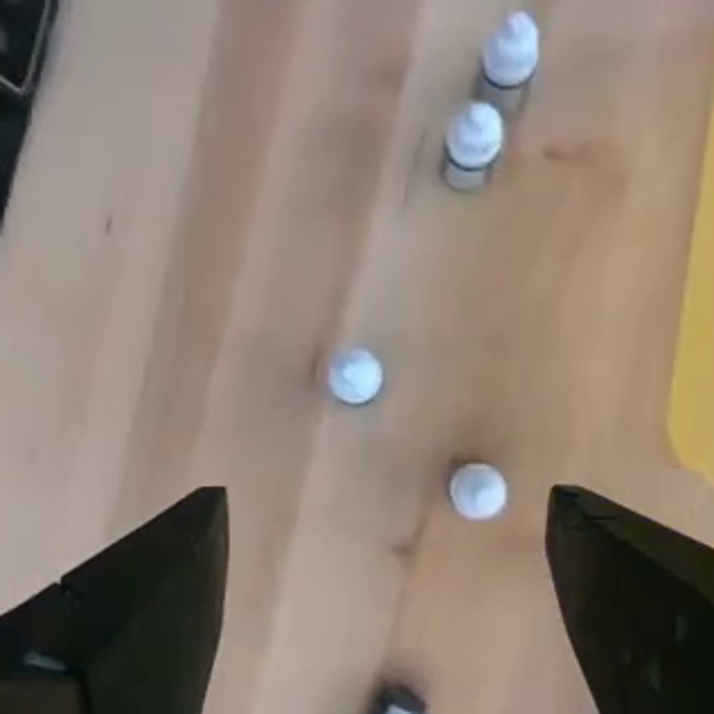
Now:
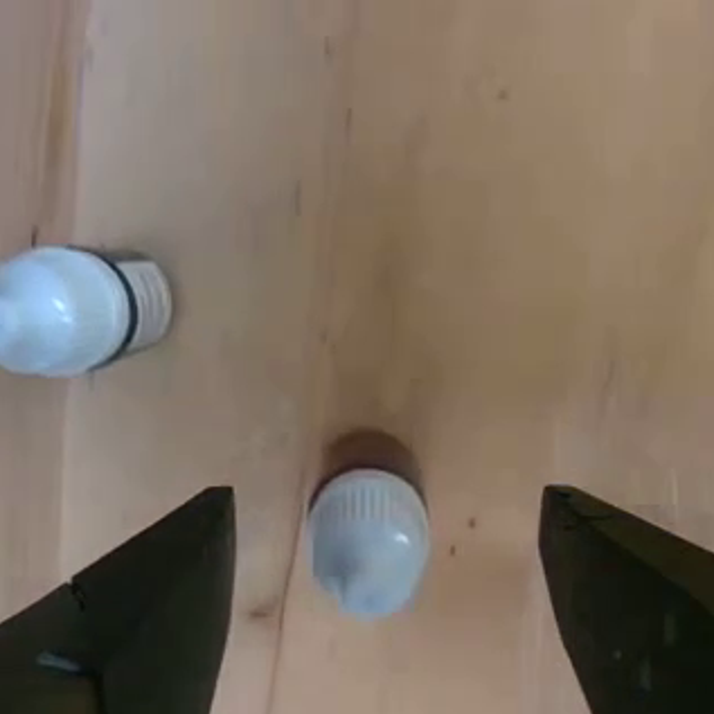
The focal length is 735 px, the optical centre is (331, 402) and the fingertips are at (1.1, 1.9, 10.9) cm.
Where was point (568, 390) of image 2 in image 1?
[573, 446]
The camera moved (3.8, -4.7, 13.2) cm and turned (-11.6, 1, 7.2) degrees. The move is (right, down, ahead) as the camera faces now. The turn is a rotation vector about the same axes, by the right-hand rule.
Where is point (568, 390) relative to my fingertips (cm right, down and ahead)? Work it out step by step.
Match in image 1: (573, 446)
Lens distortion: small
Corrected for the turn = (573, 446) rotated by (11.6, -1, -7.2) degrees = (556, 267)
Shift in y = 267 − 390 = -123 px
Pixels from centre = 267 − 402 = -135 px
Depth = (focal length × move down − pixels from centre × move ahead) ÷ shift = (735 × (-4.7) − (-135) × 13.2) ÷ (-123) = (-3454.5 − (-1782)) ÷ (-123) = -1672.5 ÷ (-123) = 13.6 cm
Right of the camera = (x − centre x) × depth ÷ focal length = (568 − 331) × 13.6 ÷ 735 = 4.4 cm
Down from the camera = (y − centre y) × depth ÷ focal length = (390 − 402) × 13.6 ÷ 735 = -0.2 cm
From the fingertips = (right, down, depth) − fingertips = (4.4, -0.2, 13.6) − (1.1, 1.9, 10.9) = (3.3, -2.1, 2.7) cm
Would closing now pinch that exact spot? no
